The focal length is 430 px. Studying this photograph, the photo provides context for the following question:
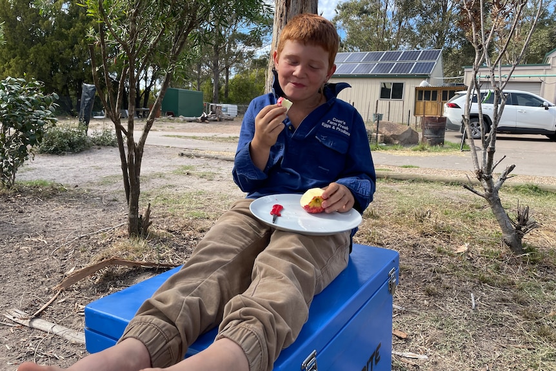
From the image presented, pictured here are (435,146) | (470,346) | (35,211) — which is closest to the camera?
(470,346)

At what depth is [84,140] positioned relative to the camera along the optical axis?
8969 mm

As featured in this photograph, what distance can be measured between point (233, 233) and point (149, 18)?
184 cm

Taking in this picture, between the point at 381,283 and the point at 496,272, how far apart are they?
4.74ft

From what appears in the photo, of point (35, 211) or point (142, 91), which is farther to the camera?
point (142, 91)

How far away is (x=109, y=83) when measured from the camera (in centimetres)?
286

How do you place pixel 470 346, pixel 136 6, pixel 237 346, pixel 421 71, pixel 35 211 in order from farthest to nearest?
pixel 421 71 → pixel 35 211 → pixel 136 6 → pixel 470 346 → pixel 237 346

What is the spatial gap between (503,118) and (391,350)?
12953 millimetres

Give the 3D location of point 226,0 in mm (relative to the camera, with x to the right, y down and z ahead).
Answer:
(-354, -1262, 2912)

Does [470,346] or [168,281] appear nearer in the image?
[168,281]

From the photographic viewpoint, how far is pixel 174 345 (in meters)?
1.15

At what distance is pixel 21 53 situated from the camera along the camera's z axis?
23.4 meters

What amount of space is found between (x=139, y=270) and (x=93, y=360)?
70.5 inches

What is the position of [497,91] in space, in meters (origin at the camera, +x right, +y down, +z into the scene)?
(1.54, -0.66, 3.00)

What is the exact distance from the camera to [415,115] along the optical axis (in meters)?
16.4

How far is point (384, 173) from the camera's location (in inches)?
243

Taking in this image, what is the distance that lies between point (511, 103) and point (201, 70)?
27.9 metres

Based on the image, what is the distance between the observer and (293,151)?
6.34 ft

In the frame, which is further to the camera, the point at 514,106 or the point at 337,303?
the point at 514,106

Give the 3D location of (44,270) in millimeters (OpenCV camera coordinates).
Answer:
(-1510, 546, 2760)

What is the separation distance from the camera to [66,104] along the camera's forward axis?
24.9m

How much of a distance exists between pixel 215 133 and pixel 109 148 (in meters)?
6.26

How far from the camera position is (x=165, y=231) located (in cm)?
342
